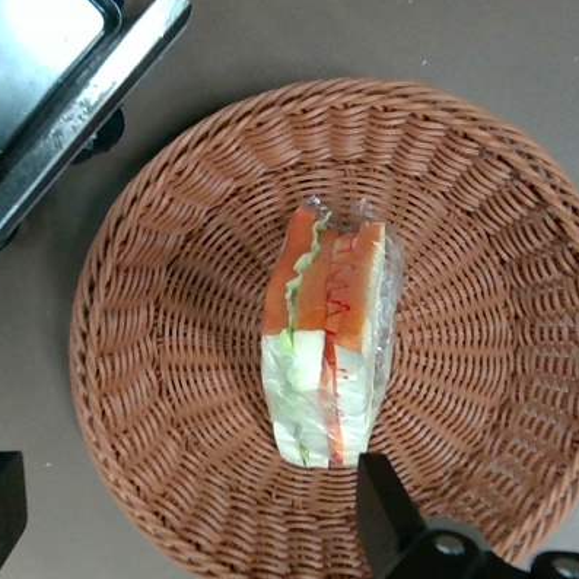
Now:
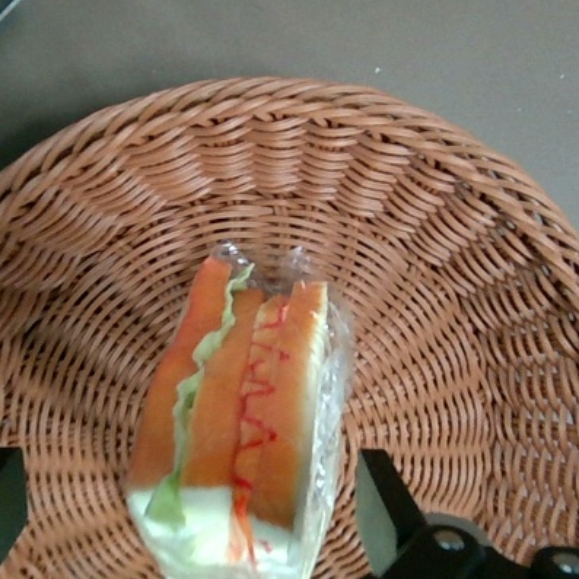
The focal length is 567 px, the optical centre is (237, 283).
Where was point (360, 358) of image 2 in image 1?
[411, 280]
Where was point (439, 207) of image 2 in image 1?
[469, 166]
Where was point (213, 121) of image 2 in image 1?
[303, 111]
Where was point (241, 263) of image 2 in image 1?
[323, 210]
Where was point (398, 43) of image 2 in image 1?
[441, 40]
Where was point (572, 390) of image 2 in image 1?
[572, 301]
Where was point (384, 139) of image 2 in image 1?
[425, 118]
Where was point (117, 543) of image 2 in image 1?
[233, 414]
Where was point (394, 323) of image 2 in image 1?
[436, 254]
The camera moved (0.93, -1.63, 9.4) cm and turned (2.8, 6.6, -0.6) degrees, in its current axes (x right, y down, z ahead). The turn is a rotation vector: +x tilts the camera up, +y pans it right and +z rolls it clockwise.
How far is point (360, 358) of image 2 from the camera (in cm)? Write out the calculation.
Same point in image 1: (411, 280)
Lens distortion: small
Corrected for the turn = (411, 280) rotated by (-2.8, -6.6, 0.6) degrees = (342, 309)
Shift in y = 309 - 358 = -49 px
Pixels from centre = 309 - 283 = 26 px
Depth = (focal length × move down - pixels from centre × move ahead) / shift = (567 × (-1.63) - 26 × 9.4) / (-49) = (-924.21 - 244.4) / (-49) = -1168.61 / (-49) = 23.8 cm
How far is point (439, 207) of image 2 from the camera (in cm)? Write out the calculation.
Same point in image 1: (469, 166)
Lens distortion: small
Corrected for the turn = (469, 166) rotated by (-2.8, -6.6, 0.6) degrees = (395, 201)
Shift in x = 395 - 439 = -44 px
Pixels from centre = 395 - 237 = 158 px
Depth = (focal length × move right - pixels from centre × move ahead) / shift = (567 × 0.93 - 158 × 9.4) / (-44) = (527.31 - 1485.2) / (-44) = -957.89 / (-44) = 21.8 cm
